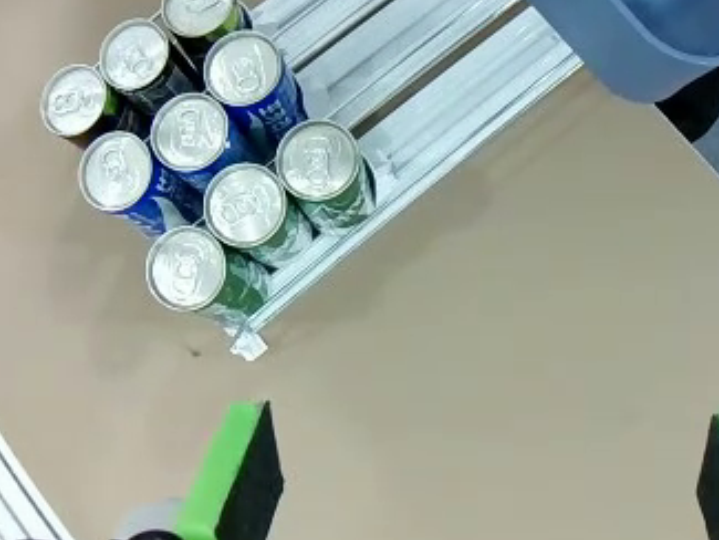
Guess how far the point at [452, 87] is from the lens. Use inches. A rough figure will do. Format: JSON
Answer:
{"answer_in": 24}
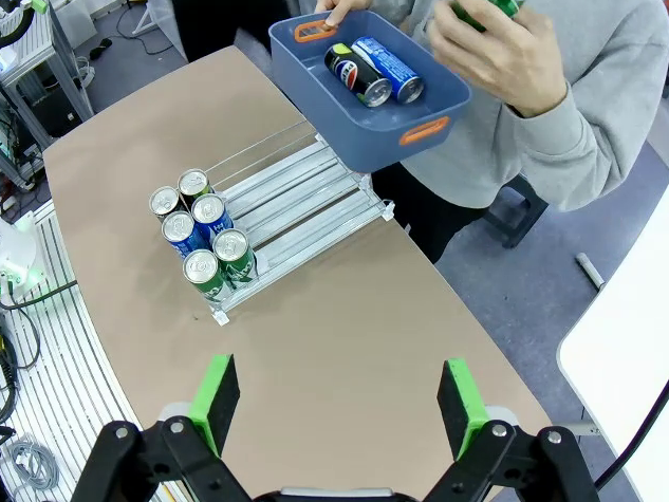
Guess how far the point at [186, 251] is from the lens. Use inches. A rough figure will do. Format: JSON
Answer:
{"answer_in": 23}
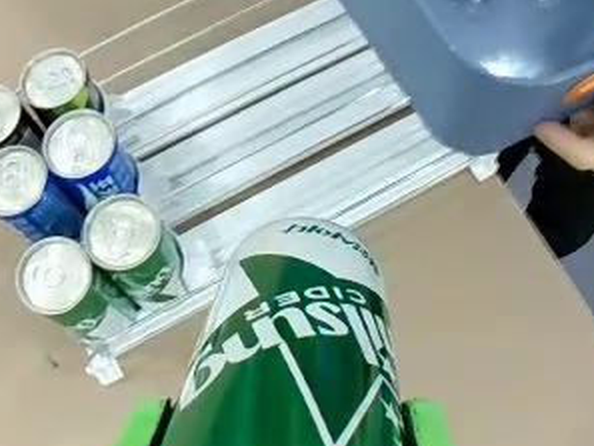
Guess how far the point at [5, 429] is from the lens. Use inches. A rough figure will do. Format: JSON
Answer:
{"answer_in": 22}
